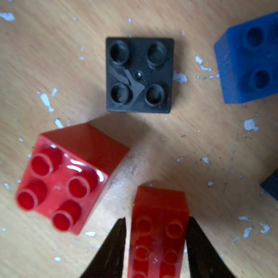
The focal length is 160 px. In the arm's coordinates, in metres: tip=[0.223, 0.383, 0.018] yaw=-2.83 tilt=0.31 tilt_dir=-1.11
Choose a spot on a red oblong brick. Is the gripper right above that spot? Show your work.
Red oblong brick: at (158, 209)
Where the gripper would land: (152, 226)
Offset right in the picture ≈ 0.004 m
Offset up in the picture ≈ 0.018 m
Picture right, in the arm's axes = (cos(yaw), sin(yaw)) = (cos(-2.83), sin(-2.83)) = (-0.952, -0.307)
Picture up, in the arm's axes = (-sin(yaw), cos(yaw)) = (0.307, -0.952)
Move = offset right * picture right + offset up * picture up = 0.004 * (-0.952, -0.307) + 0.018 * (0.307, -0.952) = (0.002, -0.018) m
New position = tip + move = (0.223, 0.383) + (0.002, -0.018) = (0.225, 0.365) m
Length of the move = sqrt(0.002^2 + (-0.018)^2) = 0.018 m
Lined up (within 0.02 m)? 0.018 < 0.02, so yes
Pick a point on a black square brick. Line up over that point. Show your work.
Black square brick: at (140, 74)
Where the gripper would land: (152, 226)
Offset right in the picture ≈ -0.006 m
Offset up in the picture ≈ 0.081 m
Picture right, in the arm's axes = (cos(yaw), sin(yaw)) = (cos(-2.83), sin(-2.83)) = (-0.952, -0.307)
Picture up, in the arm's axes = (-sin(yaw), cos(yaw)) = (0.307, -0.952)
Move = offset right * picture right + offset up * picture up = -0.006 * (-0.952, -0.307) + 0.081 * (0.307, -0.952) = (0.031, -0.075) m
New position = tip + move = (0.223, 0.383) + (0.031, -0.075) = (0.254, 0.308) m
Length of the move = sqrt(0.031^2 + (-0.075)^2) = 0.081 m
Lined up before moving (within 0.02 m)? 0.081 >= 0.02, so no
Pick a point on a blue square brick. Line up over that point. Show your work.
Blue square brick: at (263, 53)
Where the gripper would land: (152, 226)
Offset right in the picture ≈ 0.047 m
Offset up in the picture ≈ 0.089 m
Picture right, in the arm's axes = (cos(yaw), sin(yaw)) = (cos(-2.83), sin(-2.83)) = (-0.952, -0.307)
Picture up, in the arm's axes = (-sin(yaw), cos(yaw)) = (0.307, -0.952)
Move = offset right * picture right + offset up * picture up = 0.047 * (-0.952, -0.307) + 0.089 * (0.307, -0.952) = (-0.017, -0.099) m
New position = tip + move = (0.223, 0.383) + (-0.017, -0.099) = (0.206, 0.284) m
Length of the move = sqrt((-0.017)^2 + (-0.099)^2) = 0.100 m
Lined up before moving (within 0.02 m)? 0.100 >= 0.02, so no
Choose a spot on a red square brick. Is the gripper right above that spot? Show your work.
Red square brick: at (68, 183)
Where the gripper would land: (152, 226)
Offset right in the picture ≈ -0.030 m
Offset up in the picture ≈ 0.040 m
Picture right, in the arm's axes = (cos(yaw), sin(yaw)) = (cos(-2.83), sin(-2.83)) = (-0.952, -0.307)
Picture up, in the arm's axes = (-sin(yaw), cos(yaw)) = (0.307, -0.952)
Move = offset right * picture right + offset up * picture up = -0.030 * (-0.952, -0.307) + 0.040 * (0.307, -0.952) = (0.041, -0.029) m
New position = tip + move = (0.223, 0.383) + (0.041, -0.029) = (0.264, 0.354) m
Length of the move = sqrt(0.041^2 + (-0.029)^2) = 0.050 m
Lined up (within 0.02 m)? 0.050 >= 0.02, so no
